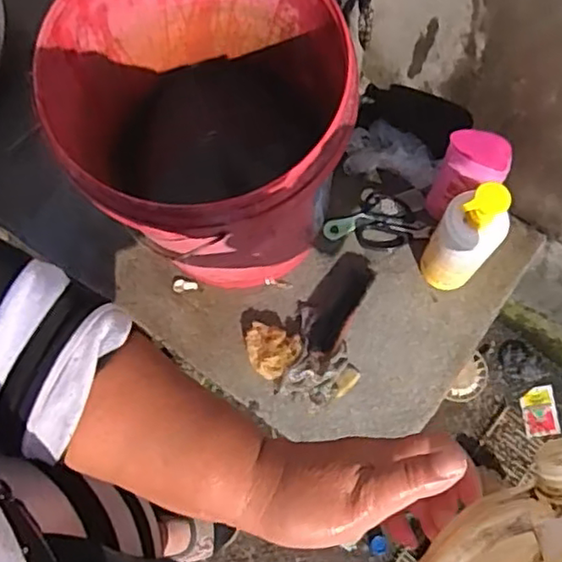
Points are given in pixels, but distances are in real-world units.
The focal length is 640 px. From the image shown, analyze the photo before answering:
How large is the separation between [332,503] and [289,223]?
1.642 feet

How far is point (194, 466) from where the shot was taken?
1.052ft

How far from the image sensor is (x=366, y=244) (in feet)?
3.218

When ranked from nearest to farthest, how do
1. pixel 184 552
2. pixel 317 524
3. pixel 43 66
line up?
pixel 317 524 → pixel 43 66 → pixel 184 552

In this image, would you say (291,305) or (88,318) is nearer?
(88,318)

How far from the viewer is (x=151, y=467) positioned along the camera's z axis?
32.6 cm

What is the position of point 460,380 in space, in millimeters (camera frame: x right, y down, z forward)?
(382, 211, 1336)

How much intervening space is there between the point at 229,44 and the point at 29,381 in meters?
0.643

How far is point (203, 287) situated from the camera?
97.0 cm

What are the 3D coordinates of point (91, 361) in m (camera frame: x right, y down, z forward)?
(-0.095, 0.041, 0.327)

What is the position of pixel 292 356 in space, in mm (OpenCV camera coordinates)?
(16, 106, 894)

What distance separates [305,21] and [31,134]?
1.691 ft

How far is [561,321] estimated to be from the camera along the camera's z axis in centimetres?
122.2

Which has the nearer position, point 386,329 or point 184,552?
point 386,329

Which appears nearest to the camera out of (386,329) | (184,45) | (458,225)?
(458,225)

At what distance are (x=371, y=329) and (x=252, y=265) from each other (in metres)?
0.221

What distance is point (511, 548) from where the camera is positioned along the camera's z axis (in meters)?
0.347

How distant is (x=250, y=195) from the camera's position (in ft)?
1.982

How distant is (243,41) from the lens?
0.844m

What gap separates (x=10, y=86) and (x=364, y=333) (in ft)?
2.271

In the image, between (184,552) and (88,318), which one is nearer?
(88,318)

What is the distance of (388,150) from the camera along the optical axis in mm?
981

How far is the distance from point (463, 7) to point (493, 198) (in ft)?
0.721
